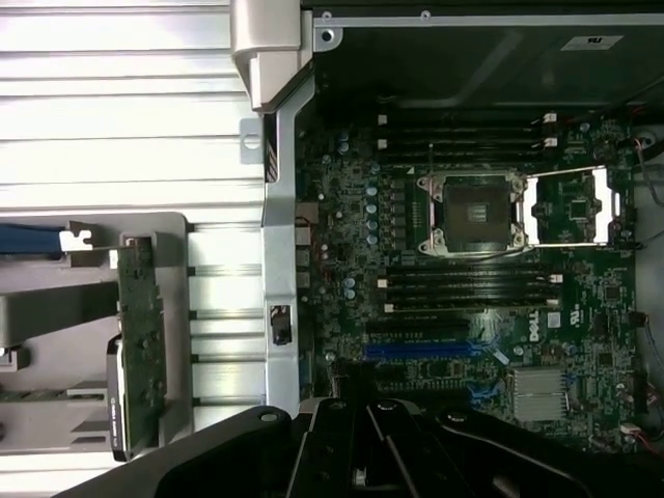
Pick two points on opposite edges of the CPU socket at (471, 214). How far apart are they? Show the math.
Actual size ≈ 8.0 cm
Edges: (429, 215), (521, 213)
Size in pixels = √((521 − 429)² + (215 − 213)²) = 92 px
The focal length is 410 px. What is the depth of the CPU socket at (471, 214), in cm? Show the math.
Depth = focal length × actual size ÷ size in pixels = 410 × 8.0 ÷ 92 = 35.7 cm
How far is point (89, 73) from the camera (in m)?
0.369
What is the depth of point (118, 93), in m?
0.369
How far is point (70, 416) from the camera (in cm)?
36.2
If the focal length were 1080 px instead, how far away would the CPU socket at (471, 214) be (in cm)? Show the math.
Depth = focal length × actual size ÷ size in pixels = 1080 × 8.0 ÷ 92 = 93.9 cm
